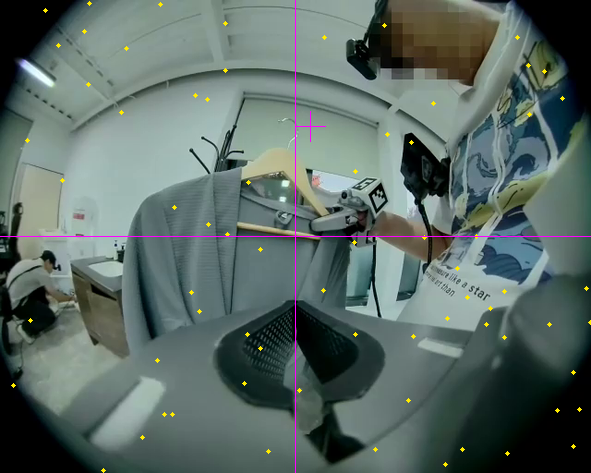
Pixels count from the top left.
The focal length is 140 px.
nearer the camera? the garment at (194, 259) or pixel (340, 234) garment at (194, 259)
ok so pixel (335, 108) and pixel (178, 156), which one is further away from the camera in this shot pixel (335, 108)
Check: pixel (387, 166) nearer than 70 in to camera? Yes.
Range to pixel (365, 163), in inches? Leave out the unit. 49.4
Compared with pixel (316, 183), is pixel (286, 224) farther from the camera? No.
